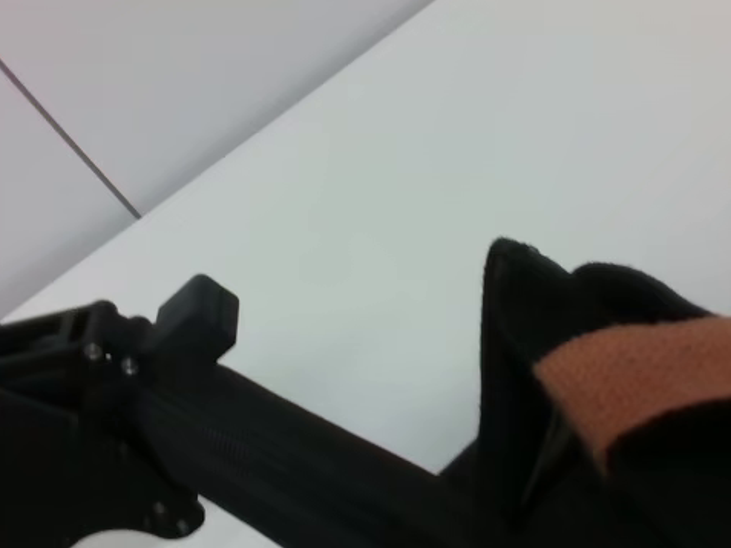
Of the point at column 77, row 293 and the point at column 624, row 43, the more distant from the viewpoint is the point at column 77, row 293.
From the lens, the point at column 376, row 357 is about 0.485 m away.
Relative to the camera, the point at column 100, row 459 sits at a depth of 0.252 m.
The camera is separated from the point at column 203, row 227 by 0.643 m.
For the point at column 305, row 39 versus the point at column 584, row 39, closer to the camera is the point at column 584, row 39.
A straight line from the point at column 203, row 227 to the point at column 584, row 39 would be 0.281 m long.
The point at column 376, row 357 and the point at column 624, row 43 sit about 0.253 m from each other.
